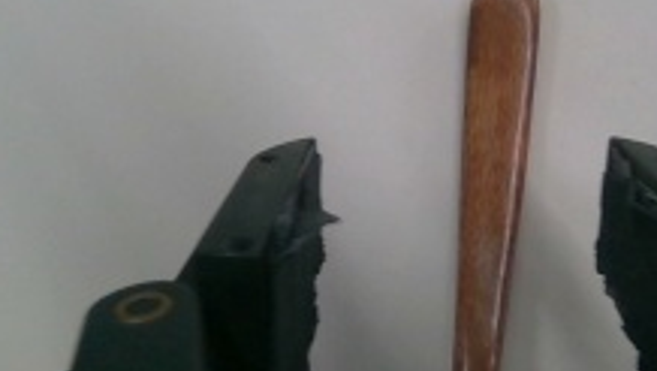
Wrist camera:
Say the depth of pixel (134, 16). Answer in inches. A rough figure will do. Write numbers in words. -> seven inches
If I drew a straight line from pixel (468, 333) to pixel (140, 248), how long would it be? Answer in inches. A rough figure will do. Write numbers in words. -> three inches
Pixel (137, 239) to pixel (420, 31), how far? Answer in inches. A rough figure will do. Write numbers in words. -> three inches
Distance of pixel (137, 239) from the lens? Answer in inches. A rough figure will do. Write numbers in words. -> seven inches
From where this photo was taken, how far away is pixel (140, 248)? Answer in inches. A rough figure will do. Write numbers in words. -> seven inches
Nearer to camera: pixel (113, 155), or pixel (468, 333)? -> pixel (468, 333)
What is the depth value of pixel (420, 31)? Answer in inches. A rough figure will do. Write numbers in words. -> six inches
